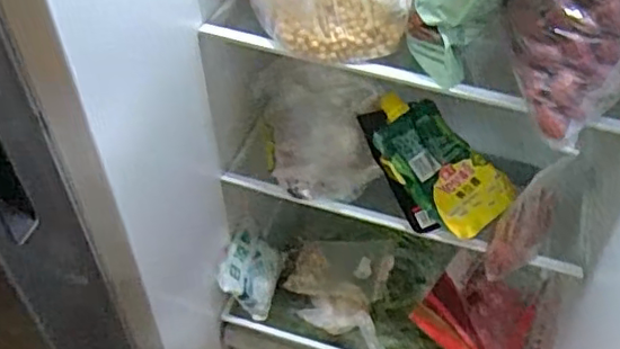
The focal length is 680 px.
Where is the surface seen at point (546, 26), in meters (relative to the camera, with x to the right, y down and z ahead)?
(0.184, -0.115, 0.504)

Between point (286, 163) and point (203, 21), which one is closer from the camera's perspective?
point (203, 21)

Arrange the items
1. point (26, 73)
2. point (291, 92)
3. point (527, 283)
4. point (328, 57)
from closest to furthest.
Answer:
point (26, 73), point (328, 57), point (291, 92), point (527, 283)

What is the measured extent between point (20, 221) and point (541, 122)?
0.404 meters

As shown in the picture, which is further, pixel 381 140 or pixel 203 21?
pixel 381 140

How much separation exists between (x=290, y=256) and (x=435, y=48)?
477 mm

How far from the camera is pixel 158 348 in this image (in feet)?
2.494

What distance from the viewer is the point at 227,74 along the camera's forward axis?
0.740m

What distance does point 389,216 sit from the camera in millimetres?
735

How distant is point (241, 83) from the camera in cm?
74.8

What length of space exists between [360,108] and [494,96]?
19.2 cm

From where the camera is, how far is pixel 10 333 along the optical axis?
96.2 cm

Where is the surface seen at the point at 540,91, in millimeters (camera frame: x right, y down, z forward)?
(184, -66, 520)

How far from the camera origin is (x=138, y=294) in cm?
70.5

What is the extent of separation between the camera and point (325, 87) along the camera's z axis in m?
0.699

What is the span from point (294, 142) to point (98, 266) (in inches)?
9.25

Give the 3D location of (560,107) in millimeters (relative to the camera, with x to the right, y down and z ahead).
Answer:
(199, -53, 516)

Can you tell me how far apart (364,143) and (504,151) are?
38.6 centimetres

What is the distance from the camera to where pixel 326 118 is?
72.6cm

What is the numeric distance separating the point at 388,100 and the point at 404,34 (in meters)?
0.155

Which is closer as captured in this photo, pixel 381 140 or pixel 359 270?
pixel 381 140

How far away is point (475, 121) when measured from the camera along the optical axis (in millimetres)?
1008

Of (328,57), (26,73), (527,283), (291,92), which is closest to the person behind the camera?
(26,73)
